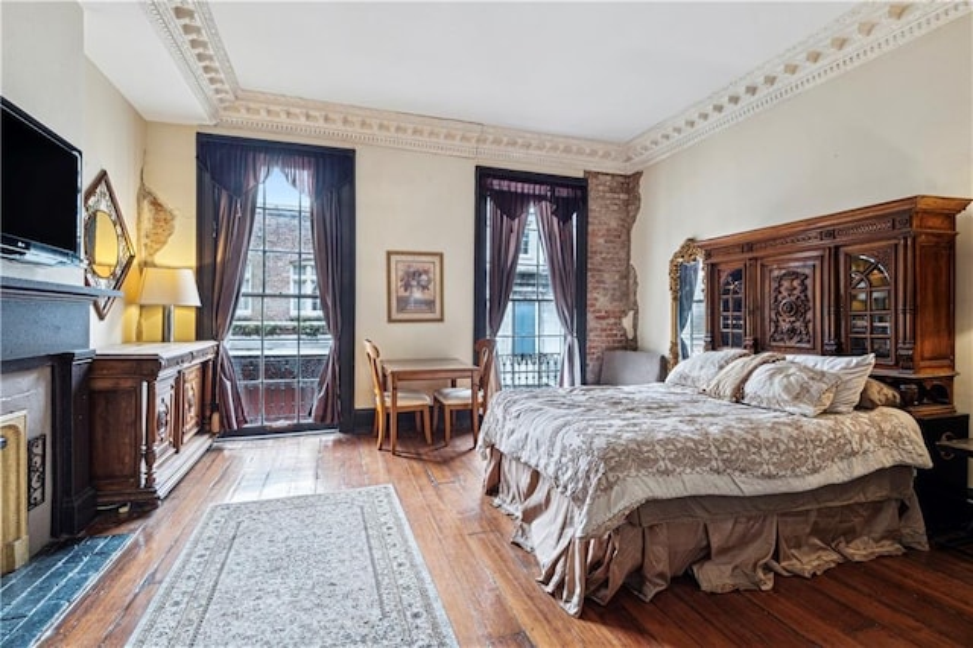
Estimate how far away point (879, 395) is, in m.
3.04
